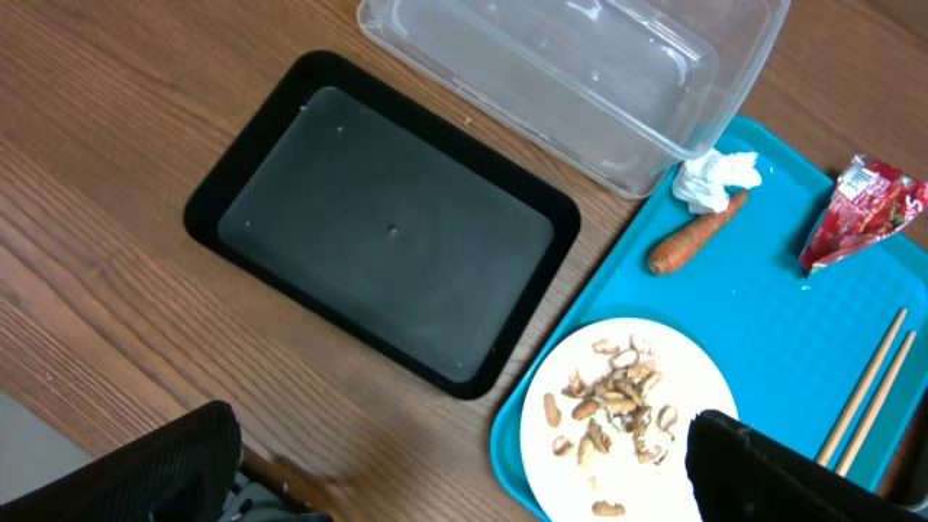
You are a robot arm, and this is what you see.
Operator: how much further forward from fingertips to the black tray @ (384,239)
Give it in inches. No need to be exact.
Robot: 12 in
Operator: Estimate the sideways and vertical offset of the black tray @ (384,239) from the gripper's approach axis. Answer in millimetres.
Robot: 67 mm to the left / 86 mm down
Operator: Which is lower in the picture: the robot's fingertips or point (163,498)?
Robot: point (163,498)
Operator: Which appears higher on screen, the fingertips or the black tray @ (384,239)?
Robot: the black tray @ (384,239)
